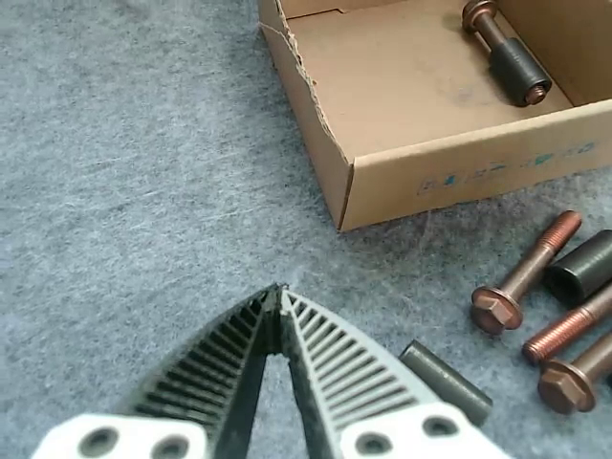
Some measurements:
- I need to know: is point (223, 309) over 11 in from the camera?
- No.
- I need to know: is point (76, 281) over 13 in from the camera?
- No.
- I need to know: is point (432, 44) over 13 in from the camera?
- No.
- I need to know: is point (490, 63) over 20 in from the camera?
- No.
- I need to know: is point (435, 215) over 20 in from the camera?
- No.
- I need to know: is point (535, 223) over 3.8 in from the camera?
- Yes.
